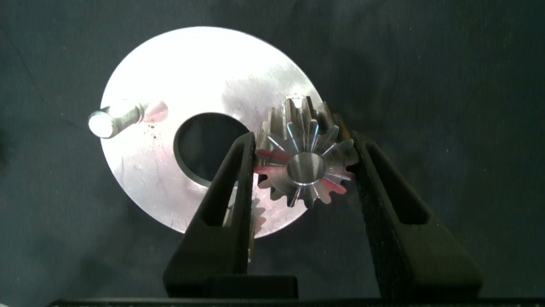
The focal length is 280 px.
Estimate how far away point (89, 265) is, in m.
0.217
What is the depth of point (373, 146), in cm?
10.5
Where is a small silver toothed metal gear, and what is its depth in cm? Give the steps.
Location: (303, 160)
Edge pixels: (257, 147), (357, 158)
Size in pixels = √((357 - 257)² + (158 - 147)²) = 101 px
Physical size ≈ 3.9 cm
Distance from the camera = focal length × physical size / size in pixels = 280 × 3.9 / 101 = 10.8 cm
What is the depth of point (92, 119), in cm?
12.2
